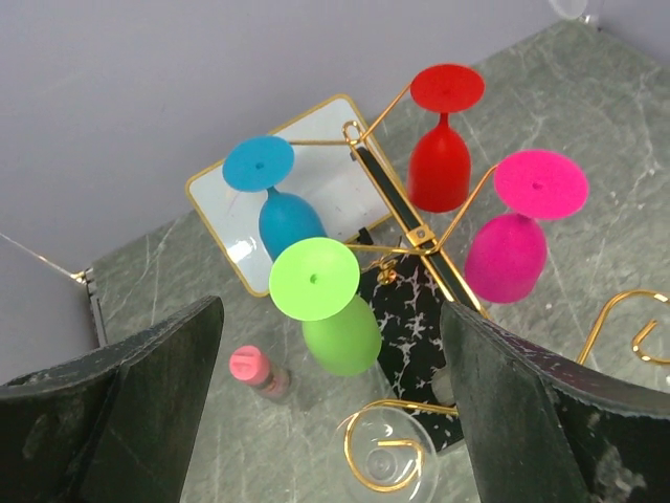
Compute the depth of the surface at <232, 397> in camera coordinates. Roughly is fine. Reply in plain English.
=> The camera is 59 centimetres from the surface at <232, 397>.
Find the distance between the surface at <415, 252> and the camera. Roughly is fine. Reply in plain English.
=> 34 centimetres from the camera.
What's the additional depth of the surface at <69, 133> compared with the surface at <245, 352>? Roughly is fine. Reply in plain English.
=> 8 centimetres farther.
